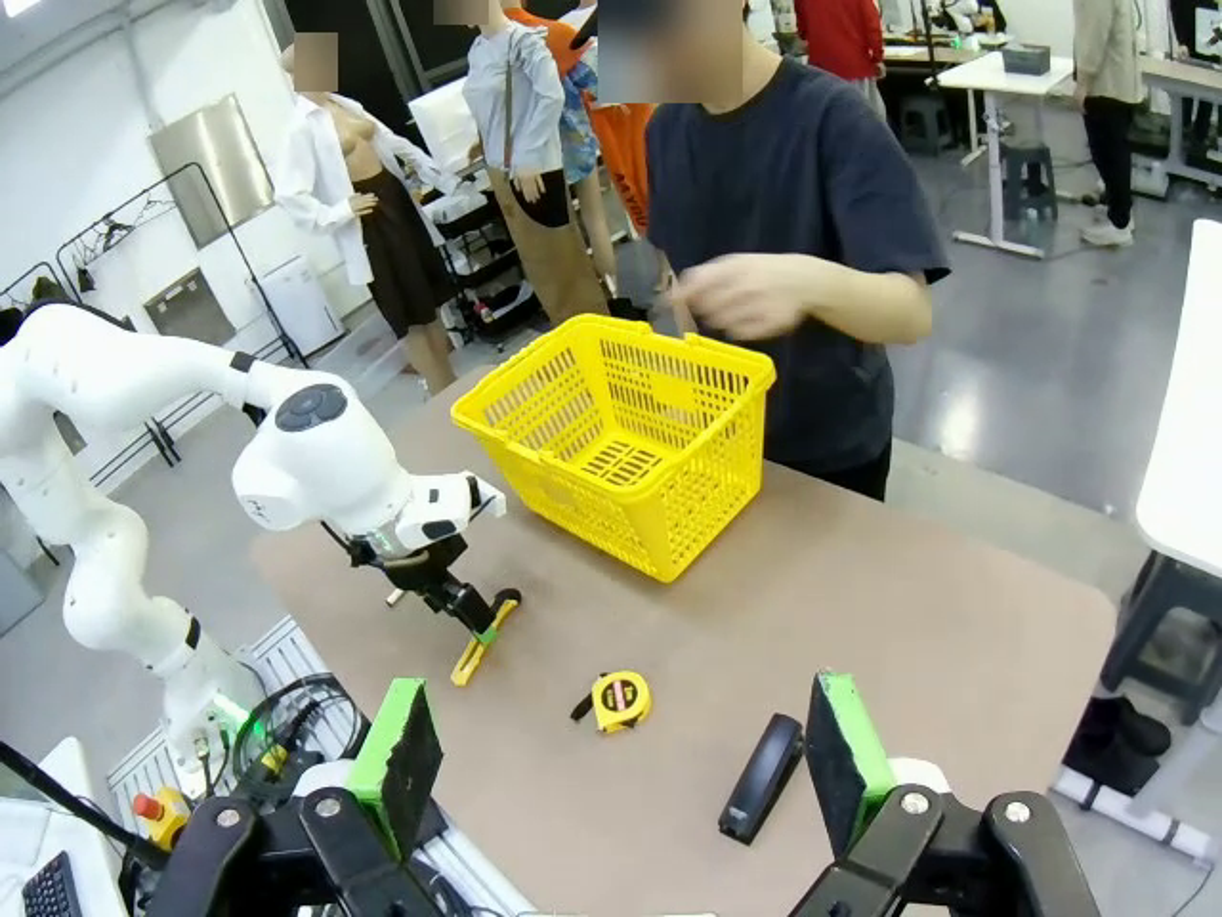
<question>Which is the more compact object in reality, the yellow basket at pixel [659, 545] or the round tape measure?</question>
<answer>round tape measure</answer>
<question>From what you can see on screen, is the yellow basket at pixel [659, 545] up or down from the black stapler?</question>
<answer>up</answer>
